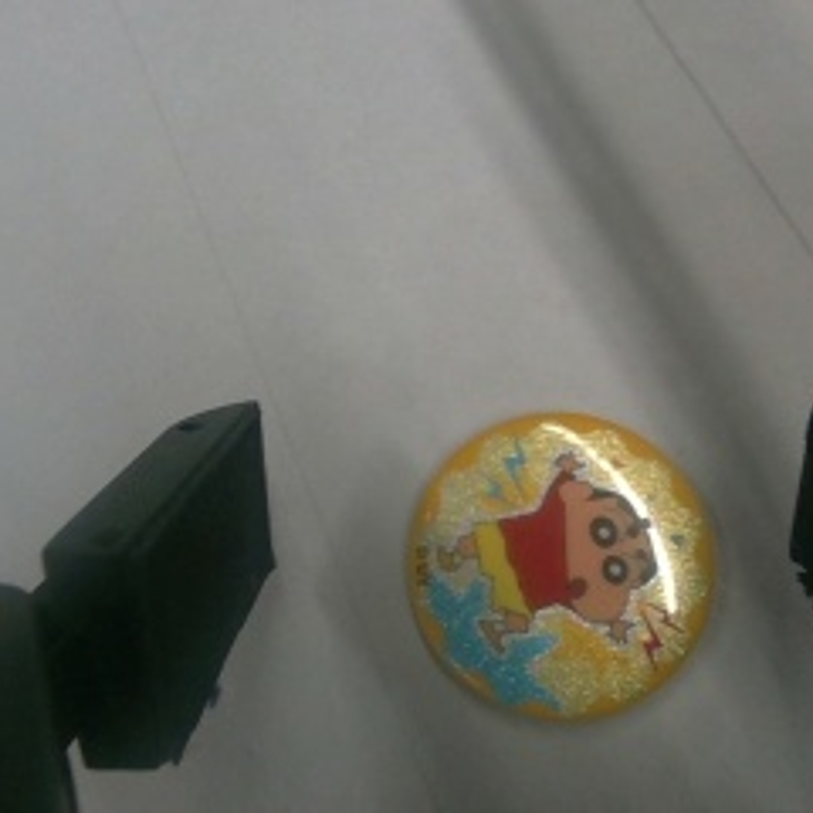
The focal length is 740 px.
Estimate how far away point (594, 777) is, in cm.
10.3
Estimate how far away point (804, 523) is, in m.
0.093
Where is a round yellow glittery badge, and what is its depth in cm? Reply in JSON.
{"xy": [564, 543], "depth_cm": 10.5}
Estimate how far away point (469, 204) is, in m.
0.129
